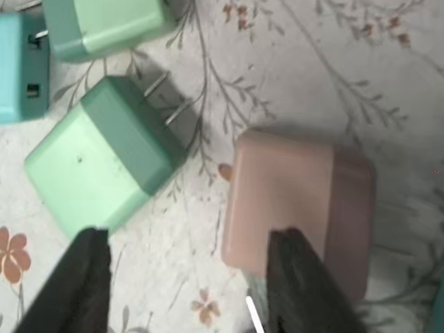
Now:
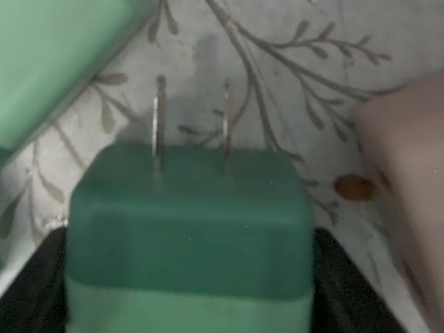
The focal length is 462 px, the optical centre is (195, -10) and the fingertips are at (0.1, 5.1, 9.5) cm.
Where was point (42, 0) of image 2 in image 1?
[129, 0]
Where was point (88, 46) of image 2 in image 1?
[137, 30]
